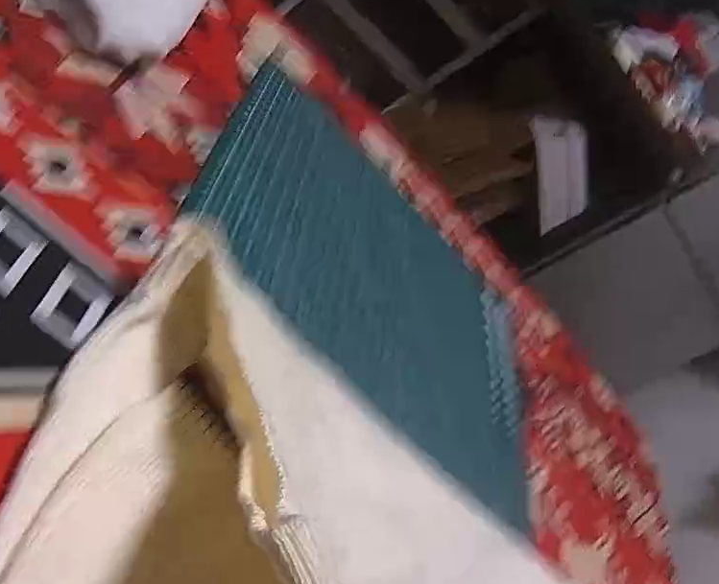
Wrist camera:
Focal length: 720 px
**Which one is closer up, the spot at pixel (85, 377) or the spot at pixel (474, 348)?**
The spot at pixel (85, 377).

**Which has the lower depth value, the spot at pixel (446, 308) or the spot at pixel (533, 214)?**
The spot at pixel (446, 308).

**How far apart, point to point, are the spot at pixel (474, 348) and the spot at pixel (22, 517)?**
~402 millimeters.

